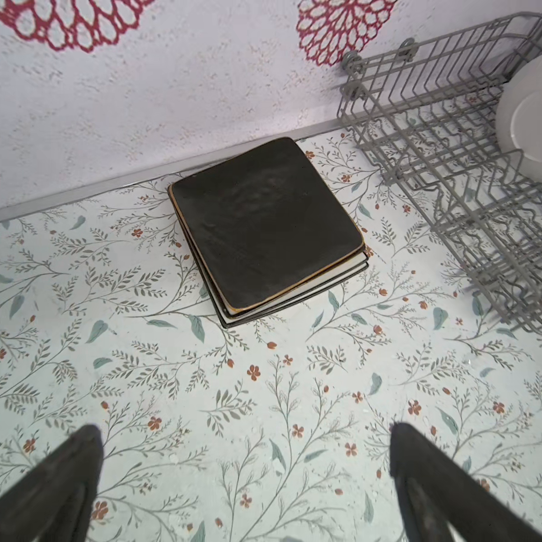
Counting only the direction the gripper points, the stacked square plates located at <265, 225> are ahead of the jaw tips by 32.7 centimeters.
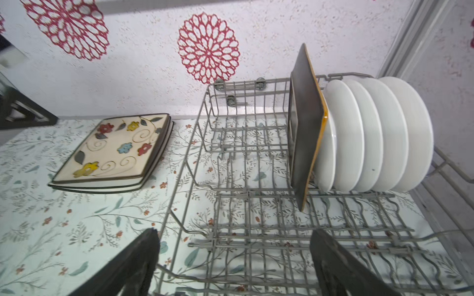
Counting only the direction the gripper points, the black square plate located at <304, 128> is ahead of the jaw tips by 12.2 centimeters.
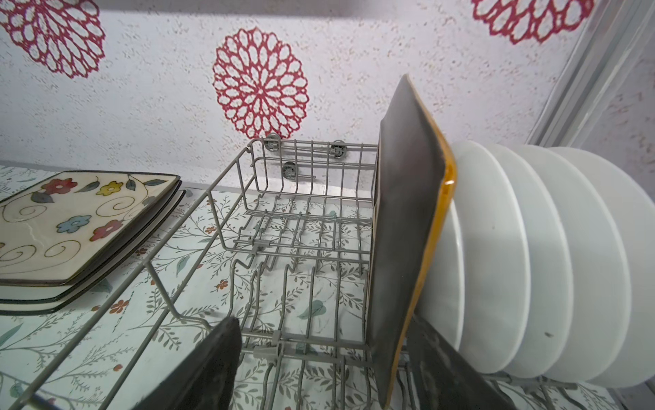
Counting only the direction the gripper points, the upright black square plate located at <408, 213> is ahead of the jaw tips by 2.1 centimeters.
